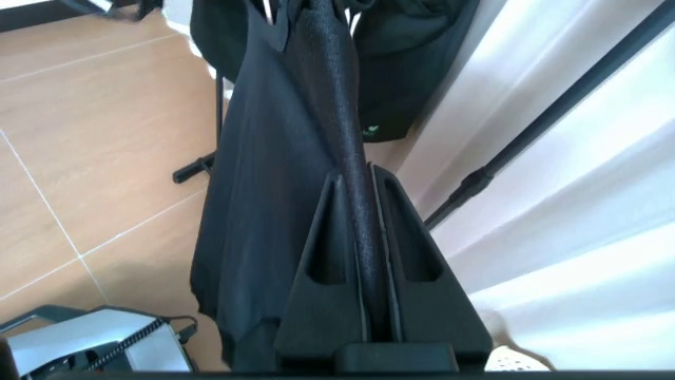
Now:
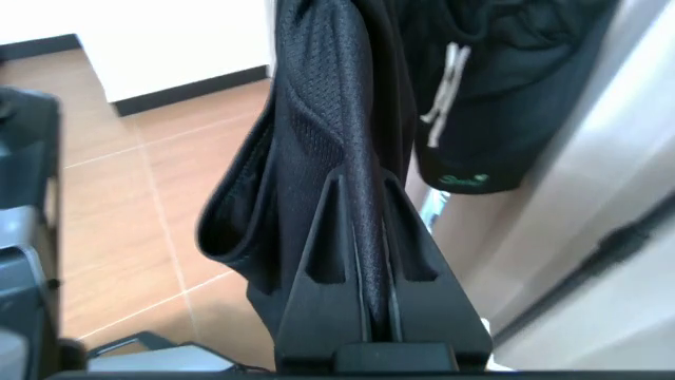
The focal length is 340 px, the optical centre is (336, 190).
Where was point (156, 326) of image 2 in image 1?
[54, 297]
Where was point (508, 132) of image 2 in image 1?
[397, 89]
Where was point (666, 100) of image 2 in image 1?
[508, 69]
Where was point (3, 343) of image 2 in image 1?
out of view
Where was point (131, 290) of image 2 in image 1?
[8, 264]
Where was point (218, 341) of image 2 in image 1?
[130, 299]
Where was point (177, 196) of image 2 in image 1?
[46, 152]
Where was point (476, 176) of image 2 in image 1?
[369, 127]
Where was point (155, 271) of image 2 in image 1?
[36, 240]
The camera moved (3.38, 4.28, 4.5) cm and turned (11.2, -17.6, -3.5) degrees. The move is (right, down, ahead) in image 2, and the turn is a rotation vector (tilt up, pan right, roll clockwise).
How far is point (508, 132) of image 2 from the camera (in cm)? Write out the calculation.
Match in image 1: (397, 89)
Lens distortion: small
Corrected for the turn = (397, 89) rotated by (-11.2, 17.6, 3.5) degrees = (515, 159)
Shift in y = 159 - 132 = 27 px
Pixels from centre = 159 - 190 = -31 px
Depth = (focal length × move down - pixels from centre × move ahead) / shift = (340 × 4.28 - (-31) × 4.5) / 27 = (1455.2 - (-139.5)) / 27 = 1594.7 / 27 = 59.1 cm
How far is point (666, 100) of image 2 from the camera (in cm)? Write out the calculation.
Match in image 1: (508, 69)
Lens distortion: small
Corrected for the turn = (508, 69) rotated by (-11.2, 17.6, 3.5) degrees = (661, 136)
Shift in y = 136 - 100 = 36 px
Pixels from centre = 136 - 190 = -54 px
Depth = (focal length × move down - pixels from centre × move ahead) / shift = (340 × 4.28 - (-54) × 4.5) / 36 = (1455.2 - (-243)) / 36 = 1698.2 / 36 = 47.2 cm
